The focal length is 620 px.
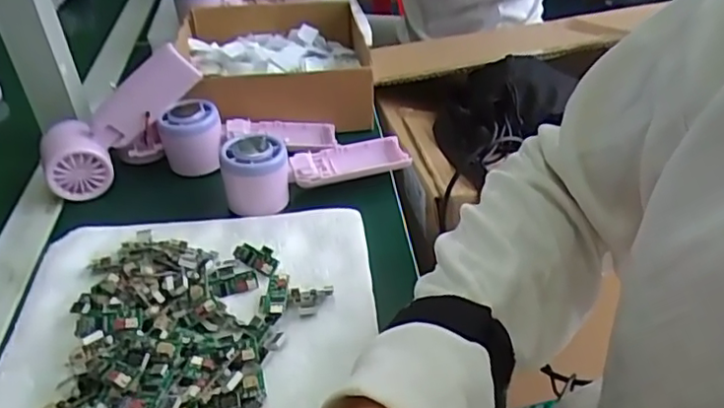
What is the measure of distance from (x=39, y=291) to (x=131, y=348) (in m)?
0.13

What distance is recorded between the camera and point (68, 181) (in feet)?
1.78

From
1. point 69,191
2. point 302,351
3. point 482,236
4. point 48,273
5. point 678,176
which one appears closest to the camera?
point 678,176

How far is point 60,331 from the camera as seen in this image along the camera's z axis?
0.42 meters

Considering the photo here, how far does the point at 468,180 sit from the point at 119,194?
0.32 metres

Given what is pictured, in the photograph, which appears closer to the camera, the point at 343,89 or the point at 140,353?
the point at 140,353

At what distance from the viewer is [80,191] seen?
0.55 meters

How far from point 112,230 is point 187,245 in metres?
0.08

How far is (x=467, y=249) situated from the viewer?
13.41 inches

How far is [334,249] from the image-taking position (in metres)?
0.48

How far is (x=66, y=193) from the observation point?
0.55 m

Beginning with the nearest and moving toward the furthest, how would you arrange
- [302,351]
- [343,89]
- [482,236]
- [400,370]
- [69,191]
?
[400,370]
[482,236]
[302,351]
[69,191]
[343,89]

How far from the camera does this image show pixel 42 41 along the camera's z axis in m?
0.56

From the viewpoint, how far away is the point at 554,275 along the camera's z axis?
1.170 feet

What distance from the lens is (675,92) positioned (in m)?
0.27

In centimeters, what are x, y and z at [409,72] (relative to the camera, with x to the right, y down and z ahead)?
(7.0, -19.3, 90.5)

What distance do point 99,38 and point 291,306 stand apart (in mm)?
797

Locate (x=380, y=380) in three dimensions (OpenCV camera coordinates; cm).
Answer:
(0.8, 7.9, 27.3)

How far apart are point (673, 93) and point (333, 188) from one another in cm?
32.8

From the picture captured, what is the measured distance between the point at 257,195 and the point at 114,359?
0.634 ft

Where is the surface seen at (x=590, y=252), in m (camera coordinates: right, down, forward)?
(0.141, 0.030, 0.377)

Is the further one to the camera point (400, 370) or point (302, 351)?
point (302, 351)

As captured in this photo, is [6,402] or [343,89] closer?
[6,402]
